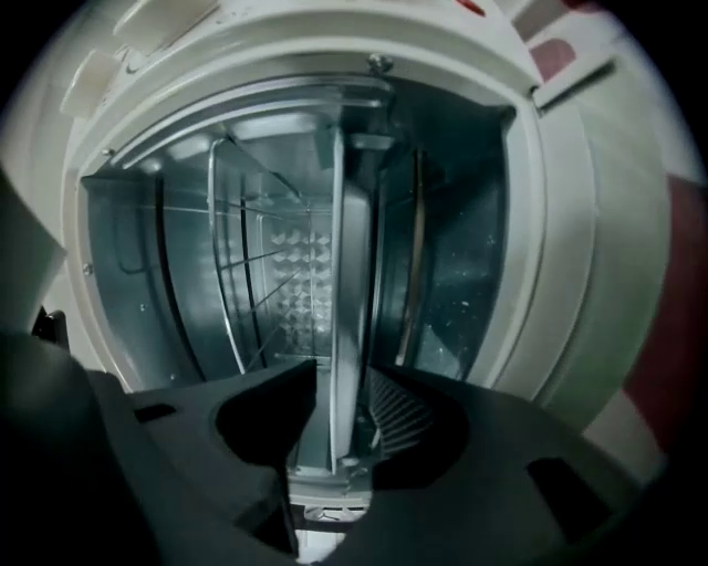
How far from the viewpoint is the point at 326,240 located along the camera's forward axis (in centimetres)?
27.4
